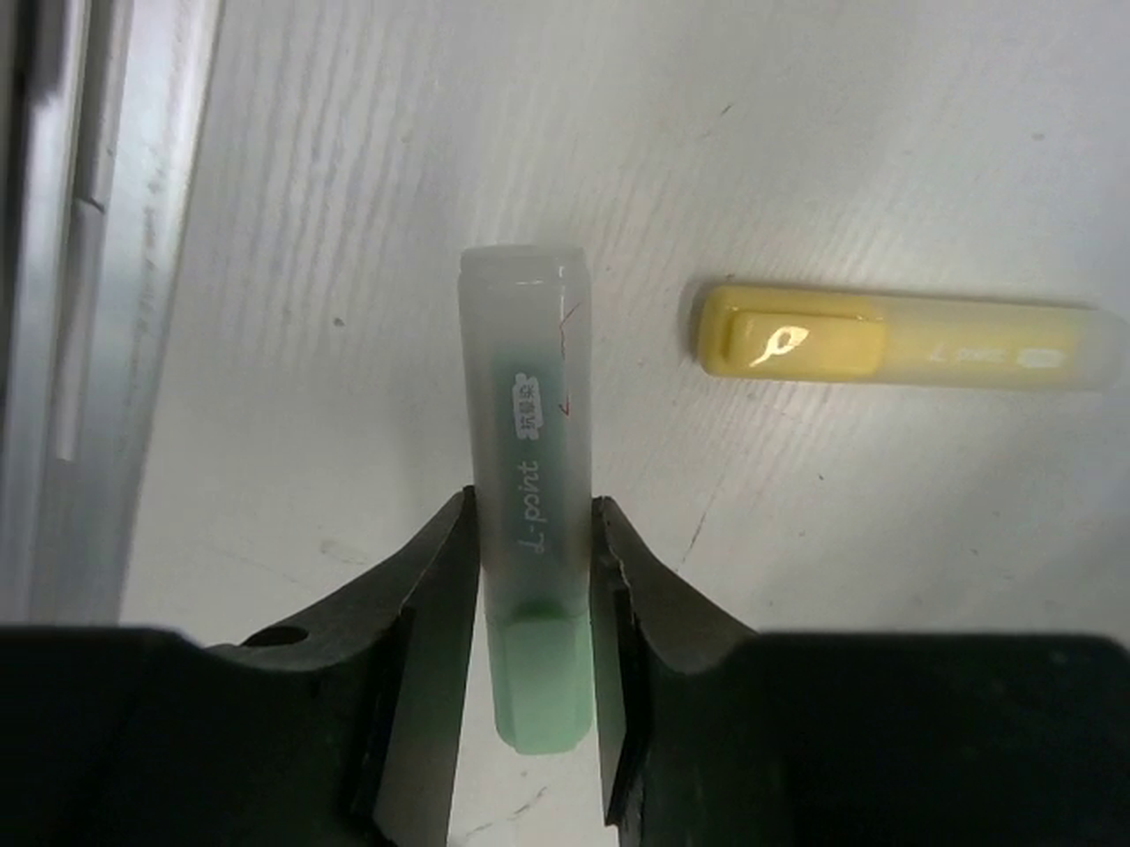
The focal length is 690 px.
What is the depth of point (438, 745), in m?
0.097
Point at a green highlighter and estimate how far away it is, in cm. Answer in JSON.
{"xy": [523, 353], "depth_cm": 12.7}
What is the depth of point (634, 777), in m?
0.061
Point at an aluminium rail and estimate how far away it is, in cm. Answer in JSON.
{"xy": [69, 265], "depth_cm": 16.8}
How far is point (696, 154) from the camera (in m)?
0.169
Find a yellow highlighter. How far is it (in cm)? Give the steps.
Location: (903, 336)
Endpoints: (907, 386), (913, 296)
Apparent size = √((913 - 907)² + (386 - 296)²) = 90 px
True size ≈ 2.4 cm
Distance = focal length × true size / apparent size = 690 × 2.4 / 90 = 18.4 cm
